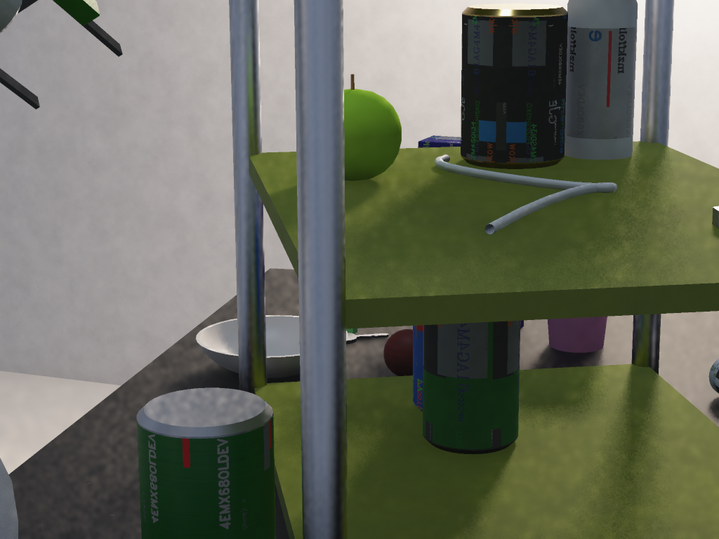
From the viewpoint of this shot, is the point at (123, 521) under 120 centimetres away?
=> Yes.
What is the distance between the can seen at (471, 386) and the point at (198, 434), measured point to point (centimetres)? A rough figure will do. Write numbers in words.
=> Twenty-seven centimetres.
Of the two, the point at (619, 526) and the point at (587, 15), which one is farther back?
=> The point at (587, 15).
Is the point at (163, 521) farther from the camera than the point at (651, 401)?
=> No.
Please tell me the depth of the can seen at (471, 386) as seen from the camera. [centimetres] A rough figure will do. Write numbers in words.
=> Ninety-nine centimetres.
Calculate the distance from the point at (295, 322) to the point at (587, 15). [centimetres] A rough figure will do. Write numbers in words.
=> Thirty-nine centimetres.
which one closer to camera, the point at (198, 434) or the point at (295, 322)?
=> The point at (198, 434).
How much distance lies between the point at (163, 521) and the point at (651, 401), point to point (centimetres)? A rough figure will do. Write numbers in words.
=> Forty-five centimetres.
